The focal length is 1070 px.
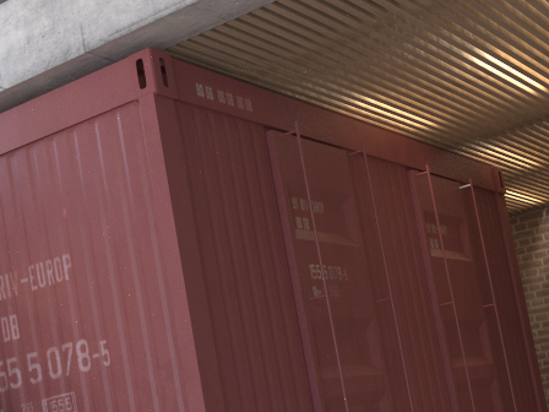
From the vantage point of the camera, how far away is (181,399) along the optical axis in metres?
4.94

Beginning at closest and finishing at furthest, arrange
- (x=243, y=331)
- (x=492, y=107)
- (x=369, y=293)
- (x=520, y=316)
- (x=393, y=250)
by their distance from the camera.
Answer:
(x=243, y=331) < (x=369, y=293) < (x=393, y=250) < (x=492, y=107) < (x=520, y=316)

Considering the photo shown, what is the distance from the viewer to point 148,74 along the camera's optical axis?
517 cm

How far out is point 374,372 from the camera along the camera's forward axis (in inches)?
251

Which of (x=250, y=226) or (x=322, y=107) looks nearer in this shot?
(x=250, y=226)

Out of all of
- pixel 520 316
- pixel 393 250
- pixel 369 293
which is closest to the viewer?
pixel 369 293

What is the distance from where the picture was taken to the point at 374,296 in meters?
6.73

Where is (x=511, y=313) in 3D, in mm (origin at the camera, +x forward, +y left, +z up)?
(8831, -1912, -877)

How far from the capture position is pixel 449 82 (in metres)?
6.89

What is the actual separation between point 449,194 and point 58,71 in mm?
3653

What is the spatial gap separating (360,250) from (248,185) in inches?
45.7

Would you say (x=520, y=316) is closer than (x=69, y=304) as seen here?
No

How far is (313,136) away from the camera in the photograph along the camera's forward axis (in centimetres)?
649

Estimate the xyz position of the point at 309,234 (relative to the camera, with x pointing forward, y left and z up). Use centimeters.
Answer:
(614, -19, -17)

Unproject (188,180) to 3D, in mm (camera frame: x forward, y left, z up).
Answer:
(5263, 422, 120)

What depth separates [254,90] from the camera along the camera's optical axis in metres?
6.02

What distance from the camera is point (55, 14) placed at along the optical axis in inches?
212

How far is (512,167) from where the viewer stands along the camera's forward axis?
971cm

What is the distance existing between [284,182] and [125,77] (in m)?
1.19

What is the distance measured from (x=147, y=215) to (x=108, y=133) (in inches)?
19.0

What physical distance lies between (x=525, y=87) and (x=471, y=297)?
5.22 feet

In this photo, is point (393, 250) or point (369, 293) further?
point (393, 250)

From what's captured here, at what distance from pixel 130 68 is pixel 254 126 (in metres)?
0.96
